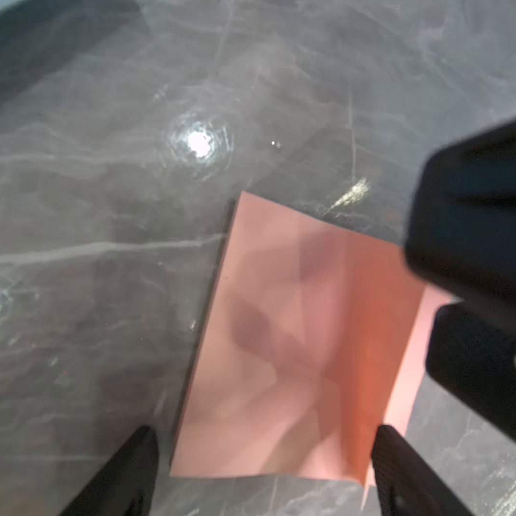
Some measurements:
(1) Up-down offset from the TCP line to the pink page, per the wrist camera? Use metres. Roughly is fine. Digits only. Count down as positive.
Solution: -0.01
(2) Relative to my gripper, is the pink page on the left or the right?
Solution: right
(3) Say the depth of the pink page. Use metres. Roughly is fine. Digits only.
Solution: 0.11
